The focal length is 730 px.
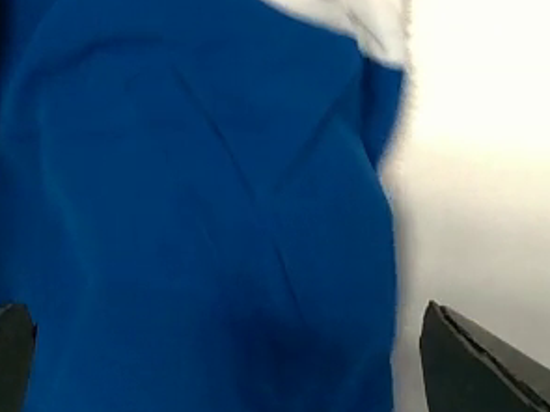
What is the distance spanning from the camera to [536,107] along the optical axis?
0.264 m

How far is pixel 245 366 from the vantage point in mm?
266

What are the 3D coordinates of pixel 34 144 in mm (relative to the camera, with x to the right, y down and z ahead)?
(-91, -23, 274)

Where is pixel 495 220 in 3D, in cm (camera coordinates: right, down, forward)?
(8.1, 0.6, 27.1)

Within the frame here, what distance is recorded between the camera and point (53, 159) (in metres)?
0.267

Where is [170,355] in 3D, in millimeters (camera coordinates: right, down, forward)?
(-39, 55, 268)

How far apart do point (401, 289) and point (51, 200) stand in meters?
0.137

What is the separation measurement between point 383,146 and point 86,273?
0.119m

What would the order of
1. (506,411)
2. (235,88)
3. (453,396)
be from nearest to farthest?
(506,411)
(453,396)
(235,88)

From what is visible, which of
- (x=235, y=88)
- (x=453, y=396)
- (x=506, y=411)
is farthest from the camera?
(x=235, y=88)

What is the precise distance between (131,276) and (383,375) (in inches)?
3.95

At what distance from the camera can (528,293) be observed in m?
0.271

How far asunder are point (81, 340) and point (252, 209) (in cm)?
8.5

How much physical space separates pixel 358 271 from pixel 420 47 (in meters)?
0.085

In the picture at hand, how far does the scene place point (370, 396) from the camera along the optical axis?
0.268 m

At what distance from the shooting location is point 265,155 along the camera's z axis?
9.97 inches

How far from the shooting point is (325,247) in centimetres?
25.7

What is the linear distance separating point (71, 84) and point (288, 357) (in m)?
0.126

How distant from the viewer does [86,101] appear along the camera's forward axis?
0.864ft

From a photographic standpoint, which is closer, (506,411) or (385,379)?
(506,411)

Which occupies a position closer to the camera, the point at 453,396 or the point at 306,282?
the point at 453,396

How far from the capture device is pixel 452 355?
0.417ft
